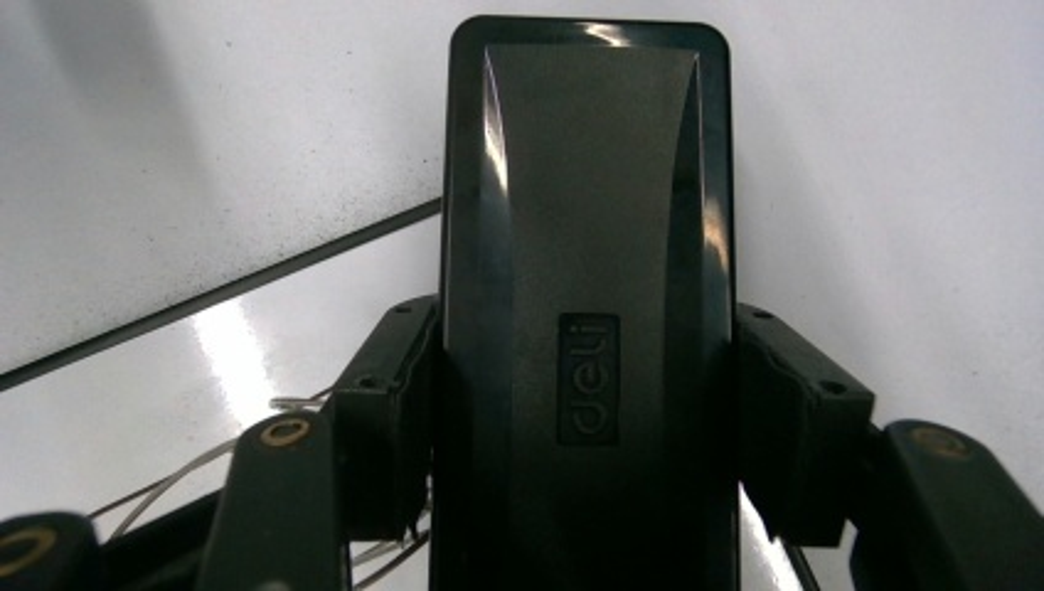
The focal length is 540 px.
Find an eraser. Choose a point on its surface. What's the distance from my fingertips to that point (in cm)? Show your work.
Where the fingertips would meet: pixel (563, 326), depth: about 11.2 cm
Eraser: pixel (589, 296), depth: about 7.8 cm
Forward = object depth - fingertip depth = 7.8 - 11.2 = -3.4 cm
Right of the fingertips: about 0.1 cm
Down from the fingertips: about -0.6 cm
Distance = sqrt(forward^2 + right^2 + down^2) = sqrt((-3.4)^2 + 0.1^2 + (-0.6)^2) = 3.5 cm
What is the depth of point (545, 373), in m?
0.077
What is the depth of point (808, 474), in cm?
6.4
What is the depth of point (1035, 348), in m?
0.130
